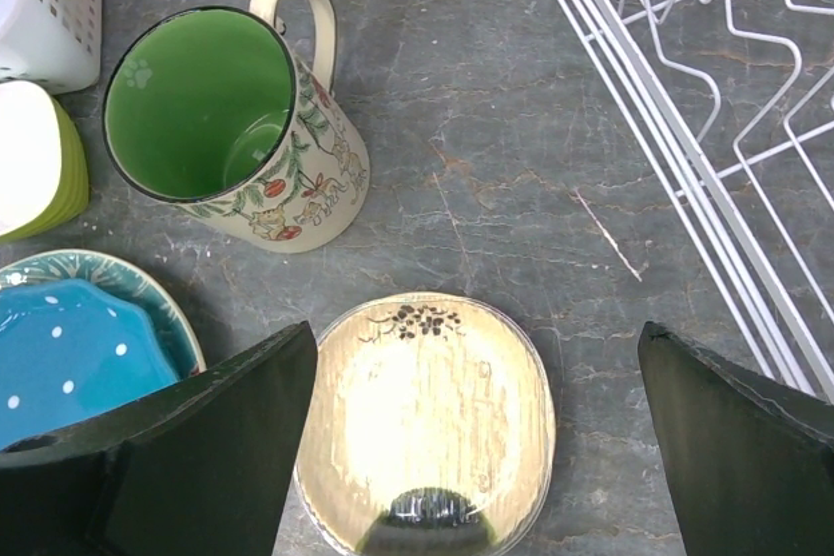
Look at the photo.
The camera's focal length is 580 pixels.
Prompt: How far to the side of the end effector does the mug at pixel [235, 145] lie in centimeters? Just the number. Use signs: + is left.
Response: 15.6

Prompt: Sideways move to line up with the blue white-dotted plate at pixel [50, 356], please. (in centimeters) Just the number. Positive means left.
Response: 26.3

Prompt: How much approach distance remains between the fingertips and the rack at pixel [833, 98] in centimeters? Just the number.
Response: 21.3

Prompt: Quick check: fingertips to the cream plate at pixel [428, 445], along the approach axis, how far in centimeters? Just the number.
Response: 5.0

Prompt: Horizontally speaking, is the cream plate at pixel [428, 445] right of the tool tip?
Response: Nope.

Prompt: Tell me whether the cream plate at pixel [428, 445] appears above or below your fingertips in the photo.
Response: Below.

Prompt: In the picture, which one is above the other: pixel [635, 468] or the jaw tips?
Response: The jaw tips.

